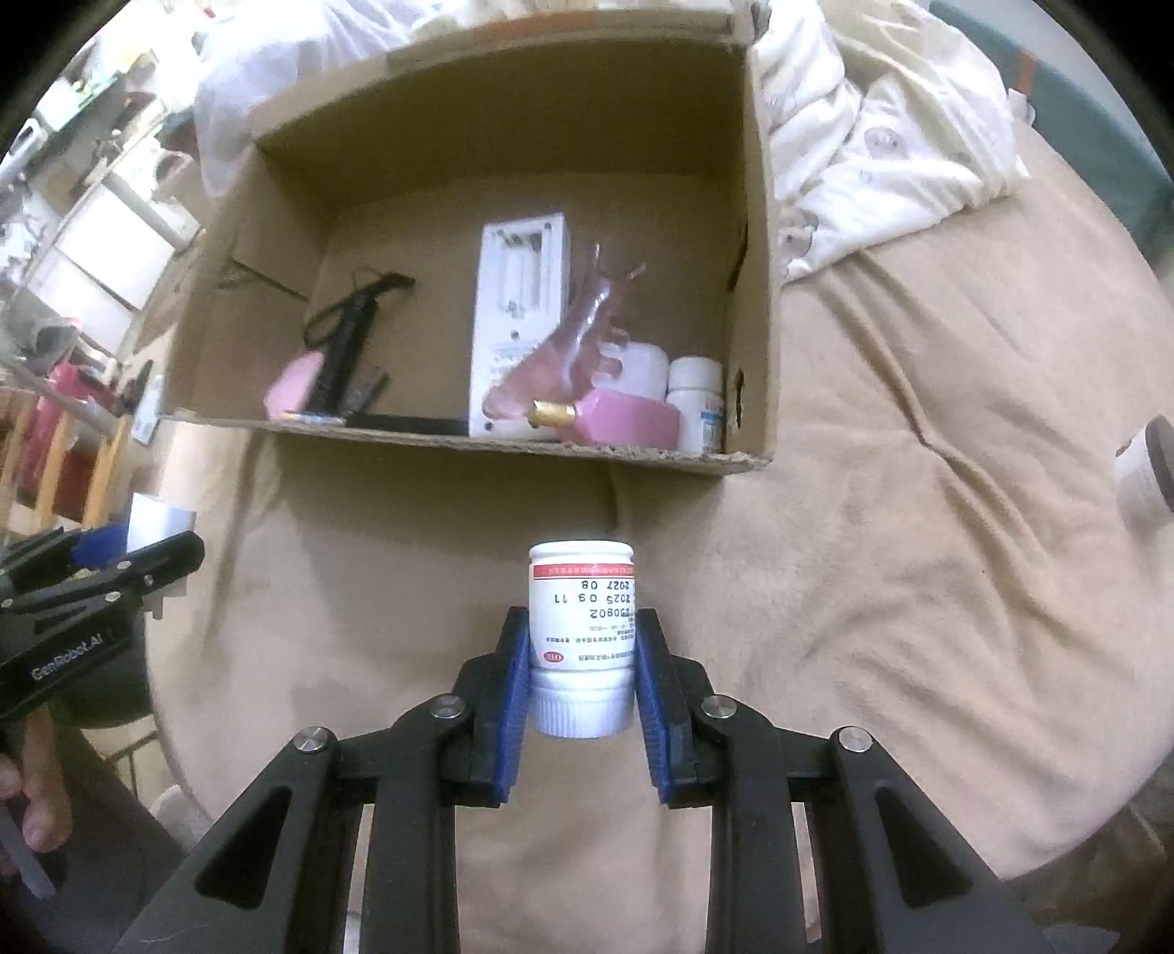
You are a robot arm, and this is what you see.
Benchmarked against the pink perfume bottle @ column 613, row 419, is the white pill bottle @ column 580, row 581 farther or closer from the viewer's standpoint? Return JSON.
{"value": "closer"}
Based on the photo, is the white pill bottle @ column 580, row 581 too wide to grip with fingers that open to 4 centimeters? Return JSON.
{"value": false}
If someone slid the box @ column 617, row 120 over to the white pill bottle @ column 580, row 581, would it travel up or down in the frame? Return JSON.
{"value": "down"}
